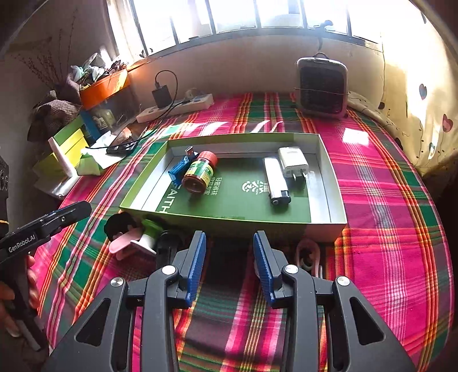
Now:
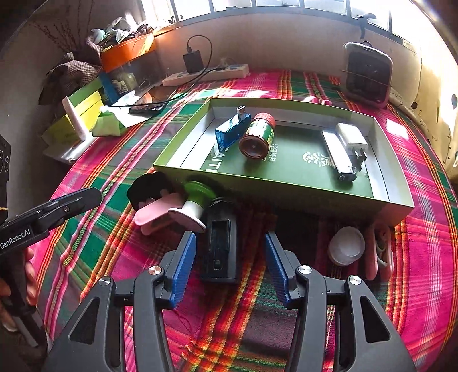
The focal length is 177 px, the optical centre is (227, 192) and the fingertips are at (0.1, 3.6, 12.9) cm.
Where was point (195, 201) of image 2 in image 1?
[149, 234]
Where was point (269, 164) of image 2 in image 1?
[211, 198]
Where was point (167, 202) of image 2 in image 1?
[132, 235]
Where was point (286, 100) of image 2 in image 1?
[234, 133]
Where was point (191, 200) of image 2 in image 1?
[146, 233]
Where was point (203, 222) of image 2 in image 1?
[154, 250]
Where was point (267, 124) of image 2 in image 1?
[206, 163]
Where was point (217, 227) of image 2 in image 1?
[161, 254]
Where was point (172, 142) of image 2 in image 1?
[135, 184]
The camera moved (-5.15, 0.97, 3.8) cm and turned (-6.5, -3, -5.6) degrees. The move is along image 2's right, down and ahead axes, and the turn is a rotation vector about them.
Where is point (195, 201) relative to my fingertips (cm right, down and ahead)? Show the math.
Same point in image 1: (149, 234)
Lens distortion: too large to triangulate
Depth ≈ 13.7 cm
Right of the camera = (x - centre x) * depth / focal length = (195 - 227) * 13.7 / 177 = -2.5 cm
Down from the camera = (y - centre y) * depth / focal length = (201 - 192) * 13.7 / 177 = 0.7 cm
From the fingertips = (right, down, depth) - fingertips = (-2.5, 0.7, 13.7) - (0.1, 3.6, 12.9) = (-2.6, -2.9, 0.8) cm
If I closed now, would that point be between the fingertips? no
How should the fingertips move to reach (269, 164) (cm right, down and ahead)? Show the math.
Same point in image 1: (211, 198)
Lens distortion: small
With the camera's turn undone = (211, 198) rotated by (6.5, 3, 5.6) degrees = (221, 177)
Disparity in x = 221 - 269 = -48 px
Pixels from centre = 221 - 227 = -6 px
Depth = (focal length * move right - pixels from centre * move ahead) / disparity = (177 * (-5.15) - (-6) * 3.8) / (-48) = (-911.55 - (-22.8)) / (-48) = -888.75 / (-48) = 18.5 cm
Right of the camera = (x - centre x) * depth / focal length = (269 - 227) * 18.5 / 177 = 4.4 cm
Down from the camera = (y - centre y) * depth / focal length = (164 - 192) * 18.5 / 177 = -2.9 cm
From the fingertips = (right, down, depth) - fingertips = (4.4, -2.9, 18.5) - (0.1, 3.6, 12.9) = (4.3, -6.5, 5.6) cm
If I closed now, would that point be between the fingertips? no
